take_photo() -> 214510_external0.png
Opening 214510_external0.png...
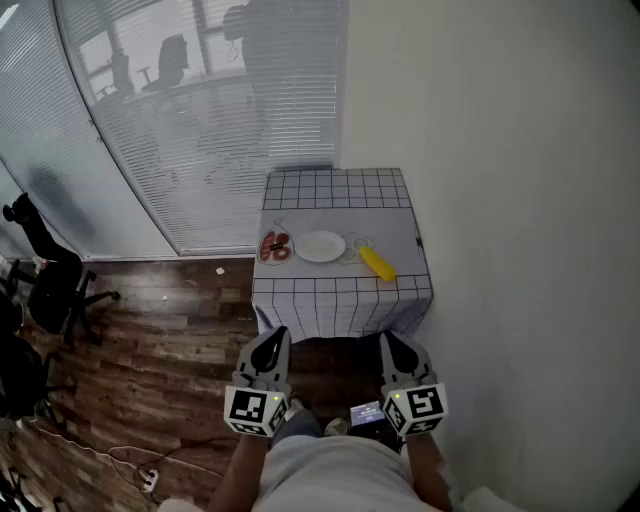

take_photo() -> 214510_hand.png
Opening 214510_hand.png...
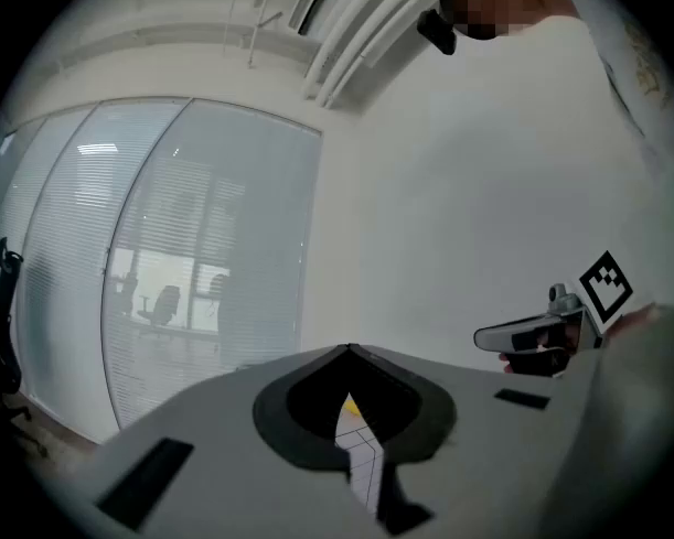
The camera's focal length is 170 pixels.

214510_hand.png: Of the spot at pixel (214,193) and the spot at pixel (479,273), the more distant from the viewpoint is the spot at pixel (214,193).
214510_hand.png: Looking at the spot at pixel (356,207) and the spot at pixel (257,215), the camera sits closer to the spot at pixel (257,215).
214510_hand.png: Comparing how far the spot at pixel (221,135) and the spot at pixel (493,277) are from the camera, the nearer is the spot at pixel (493,277).
